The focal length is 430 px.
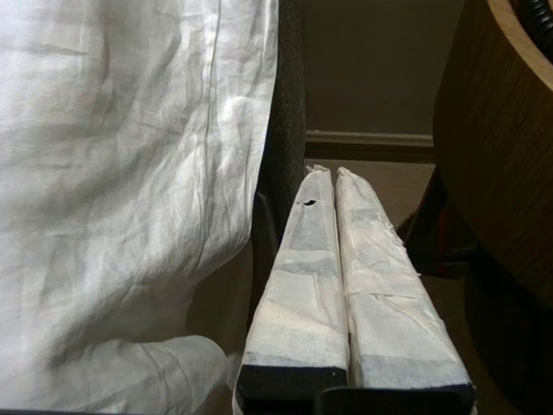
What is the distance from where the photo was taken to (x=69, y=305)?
164mm

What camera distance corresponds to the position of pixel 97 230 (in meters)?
0.18

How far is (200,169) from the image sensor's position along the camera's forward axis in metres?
0.24

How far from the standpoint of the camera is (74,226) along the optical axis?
0.578ft

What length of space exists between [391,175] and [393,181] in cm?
1.6

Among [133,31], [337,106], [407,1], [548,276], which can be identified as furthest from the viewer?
[337,106]

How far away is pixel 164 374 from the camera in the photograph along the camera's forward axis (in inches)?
8.29

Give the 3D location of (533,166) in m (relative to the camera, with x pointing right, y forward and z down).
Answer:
(0.155, 0.254, -0.025)

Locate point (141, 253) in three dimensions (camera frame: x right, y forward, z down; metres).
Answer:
(-0.059, 0.194, 0.020)

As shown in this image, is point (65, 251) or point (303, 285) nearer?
point (303, 285)

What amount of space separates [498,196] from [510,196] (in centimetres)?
1.1

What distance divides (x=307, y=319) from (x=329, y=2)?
0.63m

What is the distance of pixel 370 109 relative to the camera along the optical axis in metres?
0.83

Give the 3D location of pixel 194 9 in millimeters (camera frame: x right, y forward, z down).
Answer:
(-47, 251, -114)

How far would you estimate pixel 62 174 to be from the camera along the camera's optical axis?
6.83 inches

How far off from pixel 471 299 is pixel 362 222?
747 mm

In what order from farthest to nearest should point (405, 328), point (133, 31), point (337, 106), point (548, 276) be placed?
point (337, 106)
point (548, 276)
point (133, 31)
point (405, 328)

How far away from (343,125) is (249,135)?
65.1 cm

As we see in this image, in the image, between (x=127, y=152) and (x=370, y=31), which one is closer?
(x=127, y=152)

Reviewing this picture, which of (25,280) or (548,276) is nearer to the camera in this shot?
(25,280)

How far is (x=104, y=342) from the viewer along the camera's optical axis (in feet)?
0.60

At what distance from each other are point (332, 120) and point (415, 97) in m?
0.17

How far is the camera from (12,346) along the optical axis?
0.15 meters
